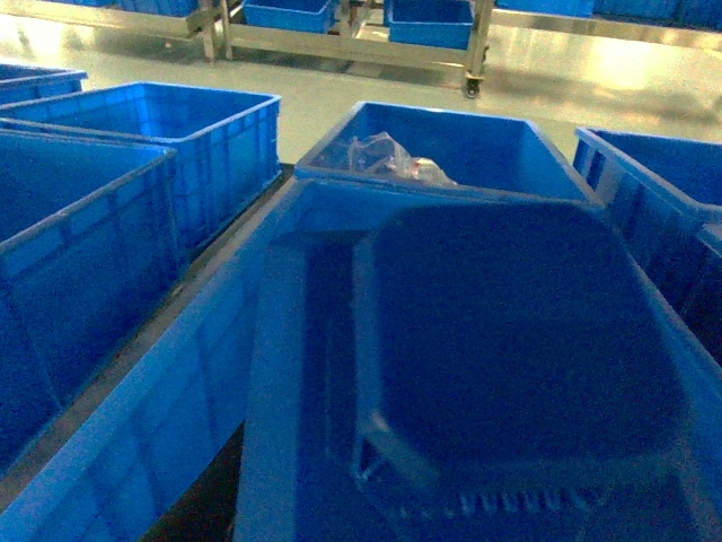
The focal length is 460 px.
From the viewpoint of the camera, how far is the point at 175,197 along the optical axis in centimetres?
58.8

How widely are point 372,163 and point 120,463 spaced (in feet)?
1.979

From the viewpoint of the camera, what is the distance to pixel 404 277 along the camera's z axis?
0.075 meters

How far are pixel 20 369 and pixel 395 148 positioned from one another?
1.791 ft

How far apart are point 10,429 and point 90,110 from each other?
0.670 metres

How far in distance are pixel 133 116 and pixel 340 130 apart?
1.674ft

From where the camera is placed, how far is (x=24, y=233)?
0.341 meters

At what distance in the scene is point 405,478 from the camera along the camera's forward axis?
0.062 m

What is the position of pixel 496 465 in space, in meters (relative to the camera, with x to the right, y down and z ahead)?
(0.016, 0.024, 0.060)

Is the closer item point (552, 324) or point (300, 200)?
point (552, 324)

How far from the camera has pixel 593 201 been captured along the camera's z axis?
1.669 feet

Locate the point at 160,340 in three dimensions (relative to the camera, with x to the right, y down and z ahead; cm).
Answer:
(-11.6, 3.2, 25.0)

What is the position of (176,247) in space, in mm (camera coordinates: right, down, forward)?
(-244, -43, 569)

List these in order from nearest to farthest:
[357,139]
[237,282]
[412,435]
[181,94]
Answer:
[412,435] → [237,282] → [357,139] → [181,94]

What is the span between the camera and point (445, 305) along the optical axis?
7.1cm

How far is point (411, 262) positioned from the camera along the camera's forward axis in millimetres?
76

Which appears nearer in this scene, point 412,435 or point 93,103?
point 412,435

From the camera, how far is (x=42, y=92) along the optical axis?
0.880 m

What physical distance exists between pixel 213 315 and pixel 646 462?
26.1cm

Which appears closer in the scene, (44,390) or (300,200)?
(44,390)

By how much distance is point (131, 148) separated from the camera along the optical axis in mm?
549

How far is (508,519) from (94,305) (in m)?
0.461

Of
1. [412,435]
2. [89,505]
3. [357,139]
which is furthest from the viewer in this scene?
[357,139]
